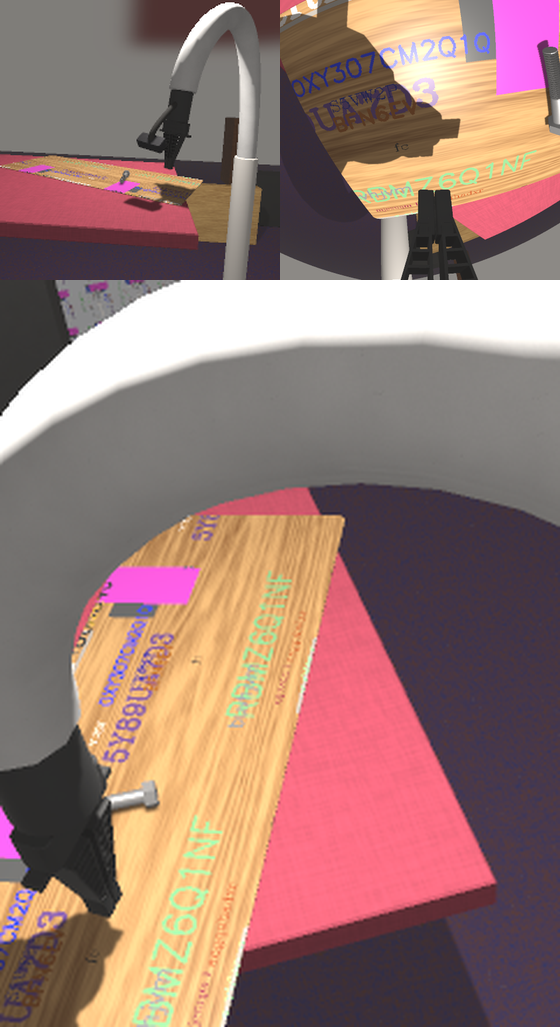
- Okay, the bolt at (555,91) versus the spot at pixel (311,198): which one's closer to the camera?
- The bolt at (555,91)
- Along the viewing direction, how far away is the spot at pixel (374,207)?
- Roughly 194 millimeters
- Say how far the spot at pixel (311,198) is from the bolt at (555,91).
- Roughly 1907 millimeters
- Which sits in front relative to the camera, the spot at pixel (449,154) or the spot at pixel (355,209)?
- The spot at pixel (449,154)
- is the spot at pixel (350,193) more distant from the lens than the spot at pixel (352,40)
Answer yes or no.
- Yes
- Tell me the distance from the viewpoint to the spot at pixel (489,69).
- Roughly 112 millimeters
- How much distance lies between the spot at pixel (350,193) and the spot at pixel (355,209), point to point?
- Roughly 274 millimeters
